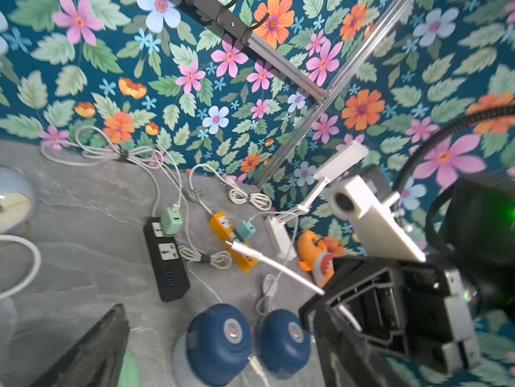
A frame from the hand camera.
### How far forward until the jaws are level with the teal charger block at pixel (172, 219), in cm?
30.7cm

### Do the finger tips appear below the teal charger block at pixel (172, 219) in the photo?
yes

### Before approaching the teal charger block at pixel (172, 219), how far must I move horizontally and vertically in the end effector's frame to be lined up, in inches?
left: 4.1in, down: 6.5in

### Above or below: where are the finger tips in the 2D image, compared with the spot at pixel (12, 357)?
above

